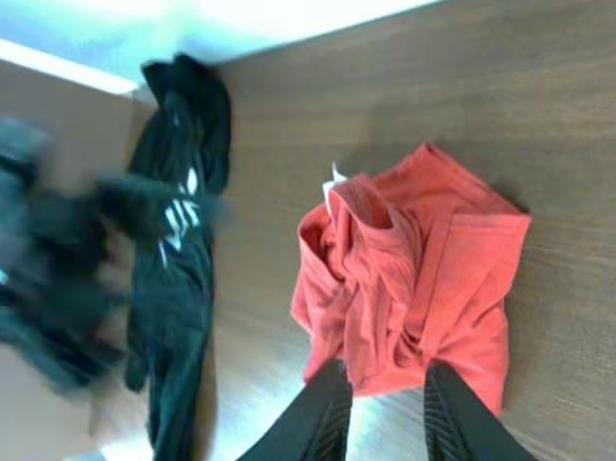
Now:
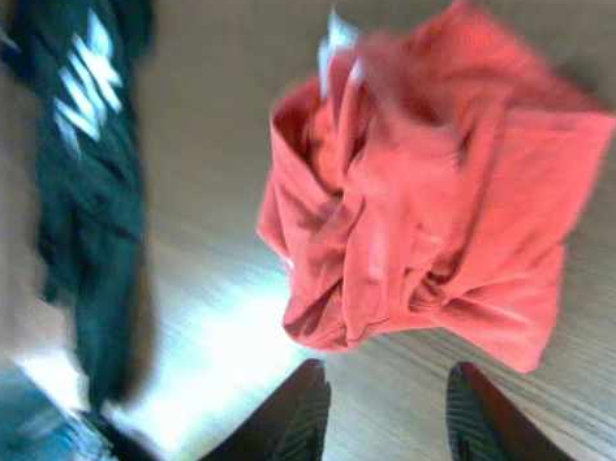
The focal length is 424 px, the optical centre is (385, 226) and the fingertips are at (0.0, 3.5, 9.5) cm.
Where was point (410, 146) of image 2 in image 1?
[375, 243]
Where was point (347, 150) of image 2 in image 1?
[342, 249]
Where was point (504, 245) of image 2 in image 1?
[453, 310]
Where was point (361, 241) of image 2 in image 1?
[355, 312]
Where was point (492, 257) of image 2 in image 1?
[446, 319]
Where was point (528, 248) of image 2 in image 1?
[469, 311]
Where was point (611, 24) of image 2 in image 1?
[521, 153]
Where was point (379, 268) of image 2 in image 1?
[367, 330]
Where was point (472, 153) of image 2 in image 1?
[429, 245]
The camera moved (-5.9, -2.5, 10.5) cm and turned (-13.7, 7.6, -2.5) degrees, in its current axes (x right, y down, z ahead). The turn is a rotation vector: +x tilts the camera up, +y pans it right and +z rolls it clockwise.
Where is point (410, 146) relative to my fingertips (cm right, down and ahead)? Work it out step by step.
Match in image 1: (375, 243)
Lens distortion: small
With the camera's turn undone = (375, 243) rotated by (13.7, -7.6, 2.5) degrees = (319, 138)
Disparity in x = 319 - 410 = -91 px
Pixels from centre = 319 - 385 = -66 px
Depth = (focal length × move right - pixels from centre × move ahead) / disparity = (424 × (-5.9) - (-66) × 10.5) / (-91) = (-2501.6 - (-693)) / (-91) = -1808.6 / (-91) = 19.9 cm
Right of the camera = (x - centre x) × depth / focal length = (410 - 385) × 19.9 / 424 = 1.2 cm
Down from the camera = (y - centre y) × depth / focal length = (146 - 226) × 19.9 / 424 = -3.8 cm
From the fingertips = (right, down, depth) - fingertips = (1.2, -3.8, 19.9) - (0.0, 3.5, 9.5) = (1.2, -7.3, 10.4) cm
Between the fingers? no
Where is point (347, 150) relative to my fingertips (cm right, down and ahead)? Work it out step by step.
Match in image 1: (342, 249)
Lens distortion: small
With the camera's turn undone = (342, 249) rotated by (13.7, -7.6, 2.5) degrees = (284, 143)
Disparity in x = 284 - 347 = -63 px
Pixels from centre = 284 - 385 = -101 px
Depth = (focal length × move right - pixels from centre × move ahead) / disparity = (424 × (-5.9) - (-101) × 10.5) / (-63) = (-2501.6 - (-1060.5)) / (-63) = -1441.1 / (-63) = 22.9 cm
Right of the camera = (x - centre x) × depth / focal length = (347 - 385) × 22.9 / 424 = -2.1 cm
Down from the camera = (y - centre y) × depth / focal length = (150 - 226) × 22.9 / 424 = -4.1 cm
From the fingertips = (right, down, depth) - fingertips = (-2.1, -4.1, 22.9) - (0.0, 3.5, 9.5) = (-2.1, -7.6, 13.4) cm
Between the fingers? no
